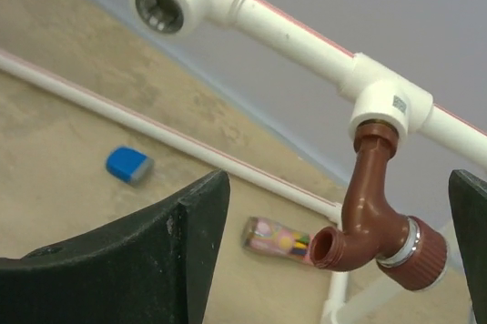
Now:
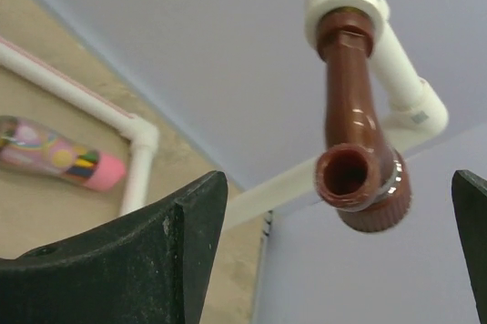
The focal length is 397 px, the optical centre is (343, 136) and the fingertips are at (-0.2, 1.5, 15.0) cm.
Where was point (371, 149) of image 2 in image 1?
[358, 225]
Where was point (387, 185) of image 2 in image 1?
[406, 247]
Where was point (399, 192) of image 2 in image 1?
[418, 252]
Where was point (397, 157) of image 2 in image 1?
[415, 223]
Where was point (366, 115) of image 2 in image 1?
[367, 200]
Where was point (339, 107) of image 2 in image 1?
[351, 197]
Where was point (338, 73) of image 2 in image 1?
[356, 172]
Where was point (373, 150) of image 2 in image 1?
[359, 226]
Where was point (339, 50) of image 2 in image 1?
[360, 154]
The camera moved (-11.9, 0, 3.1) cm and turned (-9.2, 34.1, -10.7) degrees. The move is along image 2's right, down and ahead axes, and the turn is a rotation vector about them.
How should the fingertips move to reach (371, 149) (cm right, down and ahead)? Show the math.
Match in image 1: (358, 225)
Lens distortion: small
Without the rotation = (358, 225) rotated by (9.2, -34.1, 10.7) degrees = (85, 145)
Shift in x = 85 - 371 = -286 px
Pixels from centre = 85 - 343 = -258 px
Depth = (focal length * move right - pixels from centre * move ahead) / shift = (397 * (-11.9) - (-258) * 3.1) / (-286) = (-4724.3 - (-799.8)) / (-286) = -3924.5 / (-286) = 13.7 cm
Right of the camera = (x - centre x) * depth / focal length = (371 - 343) * 13.7 / 397 = 1.0 cm
Down from the camera = (y - centre y) * depth / focal length = (149 - 136) * 13.7 / 397 = 0.4 cm
From the fingertips = (right, down, depth) - fingertips = (1.0, 0.4, 13.7) - (-0.2, 1.5, 15.0) = (1.2, -1.1, -1.3) cm
Would the fingertips close on that exact spot? maybe
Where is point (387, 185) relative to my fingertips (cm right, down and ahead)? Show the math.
Match in image 1: (406, 247)
Lens distortion: small
Without the rotation = (406, 247) rotated by (9.2, -34.1, 10.7) degrees = (142, 174)
Shift in x = 142 - 387 = -245 px
Pixels from centre = 142 - 343 = -201 px
Depth = (focal length * move right - pixels from centre * move ahead) / shift = (397 * (-11.9) - (-201) * 3.1) / (-245) = (-4724.3 - (-623.1)) / (-245) = -4101.2 / (-245) = 16.7 cm
Right of the camera = (x - centre x) * depth / focal length = (387 - 343) * 16.7 / 397 = 1.9 cm
Down from the camera = (y - centre y) * depth / focal length = (185 - 136) * 16.7 / 397 = 2.1 cm
From the fingertips = (right, down, depth) - fingertips = (1.9, 2.1, 16.7) - (-0.2, 1.5, 15.0) = (2.1, 0.6, 1.7) cm
Would the fingertips close on that exact spot? maybe
